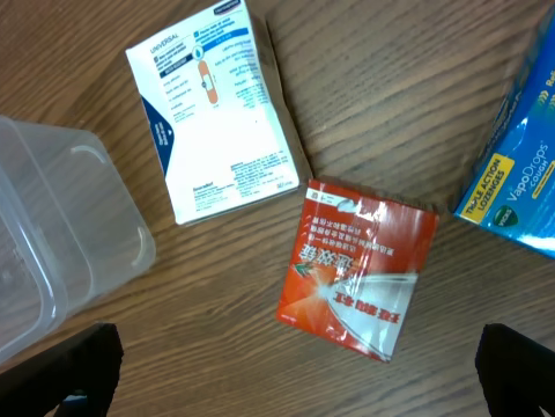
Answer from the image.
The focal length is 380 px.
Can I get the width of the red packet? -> around 68 millimetres
